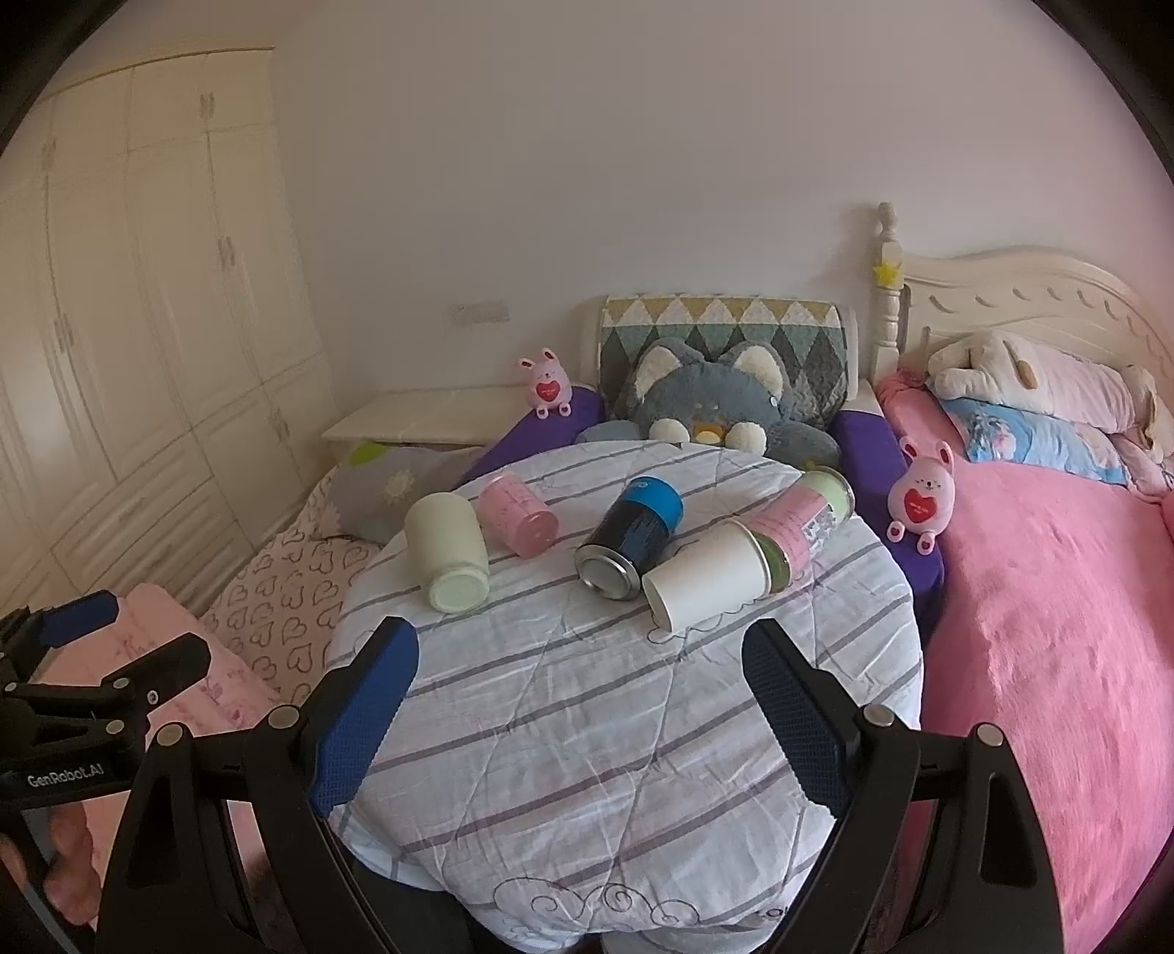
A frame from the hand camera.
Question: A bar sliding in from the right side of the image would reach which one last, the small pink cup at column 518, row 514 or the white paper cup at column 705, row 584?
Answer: the small pink cup

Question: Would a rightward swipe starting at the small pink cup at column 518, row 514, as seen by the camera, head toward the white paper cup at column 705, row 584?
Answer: yes

